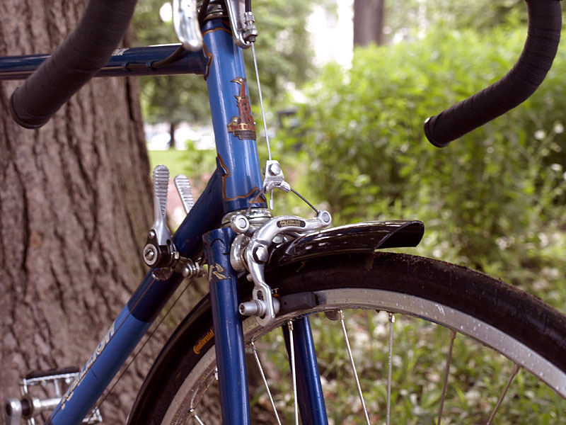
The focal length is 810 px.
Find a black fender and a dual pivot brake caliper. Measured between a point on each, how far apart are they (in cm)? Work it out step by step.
Black fender: at (349, 240), depth ≈ 63.4 cm
Dual pivot brake caliper: at (262, 242), depth ≈ 64.3 cm
Difference across the image ≈ 6.8 cm
Depth difference = 64.3 − 63.4 = 0.9 cm
Distance = √(difference across the image² + depth difference²) = √(6.8² + 0.9²) = 6.9 cm
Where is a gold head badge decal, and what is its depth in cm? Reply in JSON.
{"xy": [245, 114], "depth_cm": 68.7}
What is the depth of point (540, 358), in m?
0.559
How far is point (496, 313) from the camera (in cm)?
57.7
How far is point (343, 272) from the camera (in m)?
0.647
